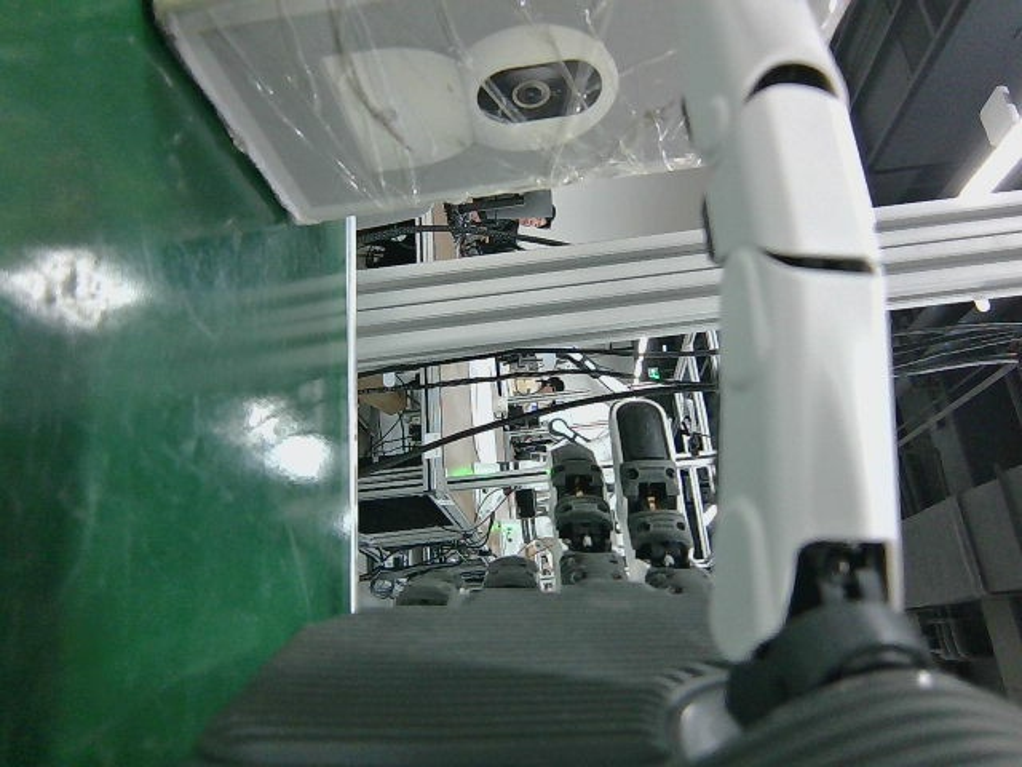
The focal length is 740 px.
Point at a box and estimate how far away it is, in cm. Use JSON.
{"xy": [463, 95], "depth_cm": 20.7}
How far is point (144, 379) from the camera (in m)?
0.154
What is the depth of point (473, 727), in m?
0.076
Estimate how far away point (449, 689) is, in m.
0.081
